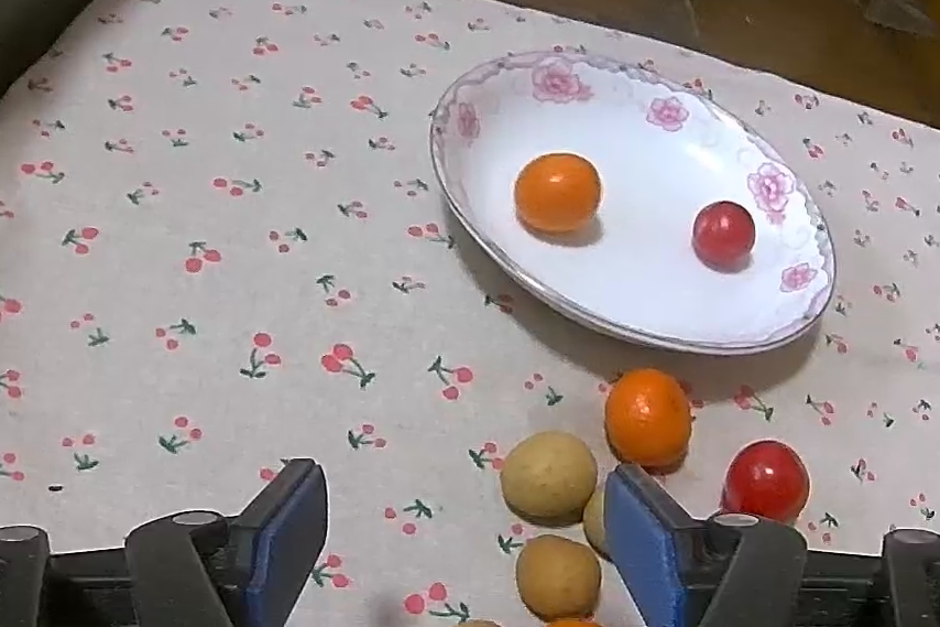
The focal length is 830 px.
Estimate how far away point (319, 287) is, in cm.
29.8
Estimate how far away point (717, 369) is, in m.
0.325
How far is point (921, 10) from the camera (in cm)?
121.1
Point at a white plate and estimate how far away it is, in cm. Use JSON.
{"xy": [666, 151], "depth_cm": 40.3}
